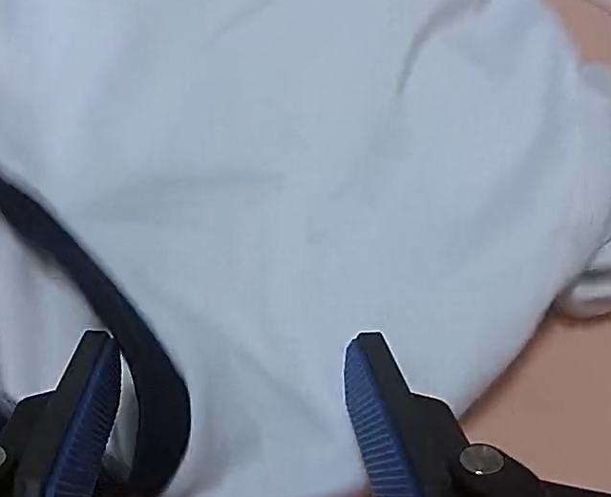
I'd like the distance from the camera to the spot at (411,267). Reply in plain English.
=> From the viewpoint of this photo, the spot at (411,267) is 14.4 centimetres away.
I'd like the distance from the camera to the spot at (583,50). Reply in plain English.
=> From the viewpoint of this photo, the spot at (583,50) is 23.1 centimetres away.
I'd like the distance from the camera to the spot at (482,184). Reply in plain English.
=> From the viewpoint of this photo, the spot at (482,184) is 15.3 centimetres away.
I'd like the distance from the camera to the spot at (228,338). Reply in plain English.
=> From the viewpoint of this photo, the spot at (228,338) is 13.5 centimetres away.
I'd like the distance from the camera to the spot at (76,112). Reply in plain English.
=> From the viewpoint of this photo, the spot at (76,112) is 16.0 centimetres away.
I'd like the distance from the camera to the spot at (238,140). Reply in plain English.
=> From the viewpoint of this photo, the spot at (238,140) is 15.9 centimetres away.
